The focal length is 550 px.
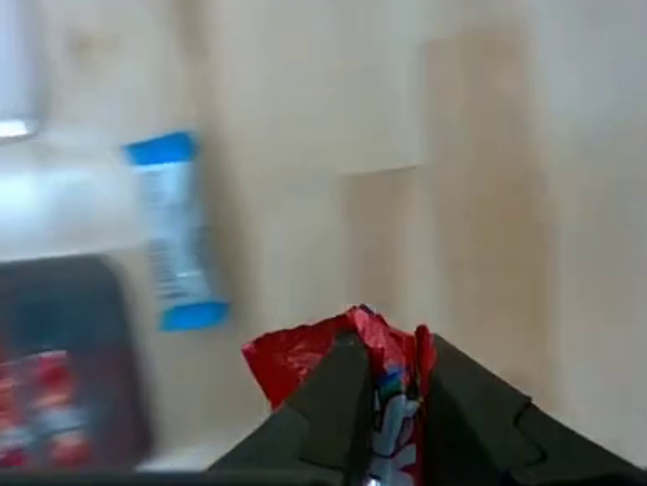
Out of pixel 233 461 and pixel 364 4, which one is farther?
pixel 364 4

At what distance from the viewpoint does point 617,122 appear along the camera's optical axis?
19.7 centimetres

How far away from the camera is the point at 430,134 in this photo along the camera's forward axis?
22.3cm

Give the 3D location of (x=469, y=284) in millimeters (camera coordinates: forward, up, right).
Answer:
(225, -17, 61)

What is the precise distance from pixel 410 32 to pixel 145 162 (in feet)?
0.439

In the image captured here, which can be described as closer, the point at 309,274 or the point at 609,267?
the point at 609,267

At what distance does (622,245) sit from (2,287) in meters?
0.248

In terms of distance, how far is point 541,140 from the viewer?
20.7cm

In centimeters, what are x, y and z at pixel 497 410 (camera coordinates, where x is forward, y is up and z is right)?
(7.1, -2.2, 2.3)

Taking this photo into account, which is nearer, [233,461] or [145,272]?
[233,461]

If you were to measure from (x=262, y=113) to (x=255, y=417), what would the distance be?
5.84 inches

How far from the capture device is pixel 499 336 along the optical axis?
0.223 meters

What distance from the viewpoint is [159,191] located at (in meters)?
0.258

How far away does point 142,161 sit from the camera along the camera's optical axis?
26.2cm

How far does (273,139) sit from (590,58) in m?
0.132

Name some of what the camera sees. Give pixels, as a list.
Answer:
- red packet (378, 410)

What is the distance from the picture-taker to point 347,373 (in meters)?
0.085

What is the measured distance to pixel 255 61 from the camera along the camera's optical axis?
0.247 meters
